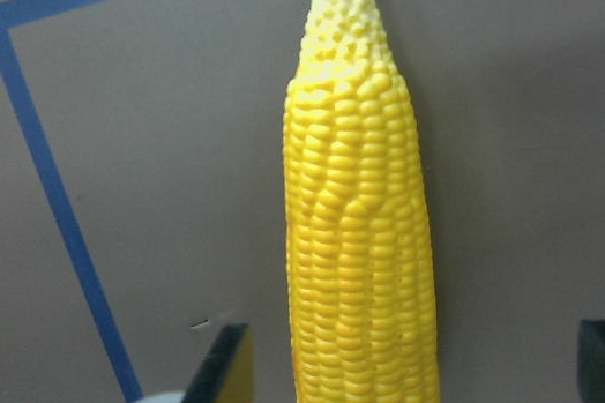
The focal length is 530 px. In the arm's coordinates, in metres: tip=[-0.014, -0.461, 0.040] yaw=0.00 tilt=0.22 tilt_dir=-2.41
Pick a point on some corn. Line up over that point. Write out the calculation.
Corn: at (359, 253)
Spot straight below the gripper: (410, 333)
Offset right in the picture ~ -0.015 m
Offset up in the picture ~ 0.027 m
Picture right, in the arm's axes = (cos(yaw), sin(yaw)) = (cos(0.00), sin(0.00)) = (1.000, 0.000)
Picture up, in the arm's axes = (-sin(yaw), cos(yaw)) = (0.000, 1.000)
Move = offset right * picture right + offset up * picture up = -0.015 * (1.000, 0.000) + 0.027 * (0.000, 1.000) = (-0.015, 0.027) m
Target = tip + move = (-0.014, -0.461) + (-0.015, 0.027) = (-0.029, -0.434) m
Distance to move = sqrt((-0.015)**2 + 0.027**2) = 0.031 m
Already lined up (within 0.02 m)? 0.031 >= 0.02, so no
